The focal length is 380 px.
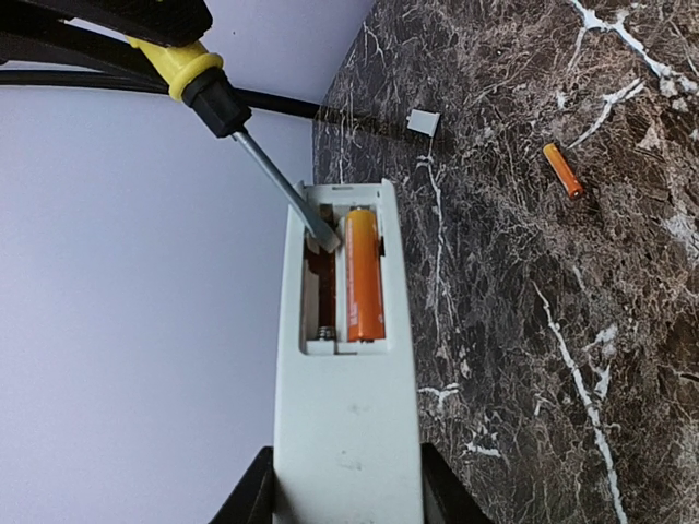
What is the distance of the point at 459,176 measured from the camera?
32.8 cm

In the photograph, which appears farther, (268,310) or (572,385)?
(268,310)

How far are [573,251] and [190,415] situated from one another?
0.586 meters

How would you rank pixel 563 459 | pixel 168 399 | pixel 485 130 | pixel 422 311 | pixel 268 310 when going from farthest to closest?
1. pixel 268 310
2. pixel 168 399
3. pixel 422 311
4. pixel 485 130
5. pixel 563 459

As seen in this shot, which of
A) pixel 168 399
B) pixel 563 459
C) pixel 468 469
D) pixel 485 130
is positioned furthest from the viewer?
pixel 168 399

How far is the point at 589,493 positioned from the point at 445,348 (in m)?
0.183

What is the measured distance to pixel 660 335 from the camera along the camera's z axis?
146 millimetres

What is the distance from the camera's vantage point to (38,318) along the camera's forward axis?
501mm

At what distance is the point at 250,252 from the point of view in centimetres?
69.9

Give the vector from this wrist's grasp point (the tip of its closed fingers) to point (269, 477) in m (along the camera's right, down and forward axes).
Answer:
(-0.019, -0.004, -0.016)

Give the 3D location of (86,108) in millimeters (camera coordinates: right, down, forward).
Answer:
(-581, -355, 672)

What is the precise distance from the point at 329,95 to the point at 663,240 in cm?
71.0

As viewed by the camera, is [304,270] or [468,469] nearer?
[304,270]

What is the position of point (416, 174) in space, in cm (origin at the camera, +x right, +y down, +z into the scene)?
(8.4, -9.8, 39.8)

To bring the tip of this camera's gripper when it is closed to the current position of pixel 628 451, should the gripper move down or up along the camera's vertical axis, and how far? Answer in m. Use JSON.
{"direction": "down", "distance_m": 0.051}

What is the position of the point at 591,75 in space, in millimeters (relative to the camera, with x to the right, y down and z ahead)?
(169, -126, 190)

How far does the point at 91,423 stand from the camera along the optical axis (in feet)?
1.578

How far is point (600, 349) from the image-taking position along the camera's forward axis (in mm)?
181

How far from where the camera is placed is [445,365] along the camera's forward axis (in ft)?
1.052

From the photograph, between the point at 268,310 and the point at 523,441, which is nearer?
the point at 523,441

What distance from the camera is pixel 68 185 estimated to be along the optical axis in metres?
0.602

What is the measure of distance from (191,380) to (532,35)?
0.651 meters

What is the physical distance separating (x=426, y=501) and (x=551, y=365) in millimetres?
186

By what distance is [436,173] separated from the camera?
364mm

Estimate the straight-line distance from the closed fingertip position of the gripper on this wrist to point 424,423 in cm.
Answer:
27.5

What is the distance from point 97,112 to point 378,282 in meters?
0.873

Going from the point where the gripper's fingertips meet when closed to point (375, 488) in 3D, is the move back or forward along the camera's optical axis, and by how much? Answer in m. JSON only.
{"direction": "back", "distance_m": 0.018}
